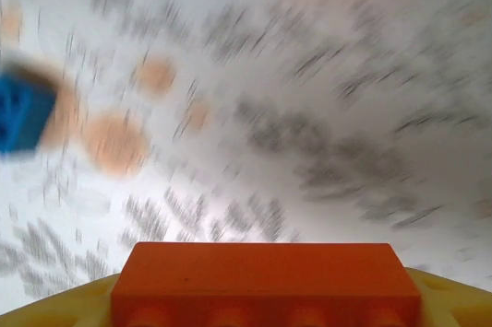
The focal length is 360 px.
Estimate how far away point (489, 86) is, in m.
0.162
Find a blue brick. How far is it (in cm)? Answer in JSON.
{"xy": [6, 111], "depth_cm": 15.2}
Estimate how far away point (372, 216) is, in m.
0.170
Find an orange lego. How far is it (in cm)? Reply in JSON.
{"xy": [216, 309], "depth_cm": 6.8}
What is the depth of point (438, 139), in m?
0.165
